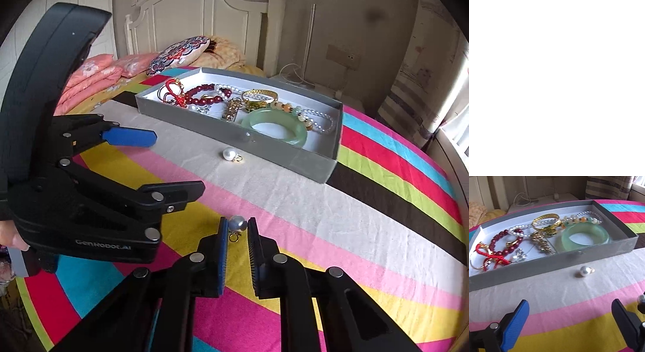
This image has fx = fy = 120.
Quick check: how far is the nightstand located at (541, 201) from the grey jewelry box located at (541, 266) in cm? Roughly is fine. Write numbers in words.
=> seventy-eight centimetres
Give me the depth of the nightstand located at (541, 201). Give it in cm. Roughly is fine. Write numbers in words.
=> seventy-nine centimetres
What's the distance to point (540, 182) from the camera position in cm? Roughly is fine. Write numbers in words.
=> eighty-one centimetres
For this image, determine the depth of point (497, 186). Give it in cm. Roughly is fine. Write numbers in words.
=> sixty-nine centimetres
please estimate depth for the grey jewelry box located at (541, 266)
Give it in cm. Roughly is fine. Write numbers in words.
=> fifteen centimetres
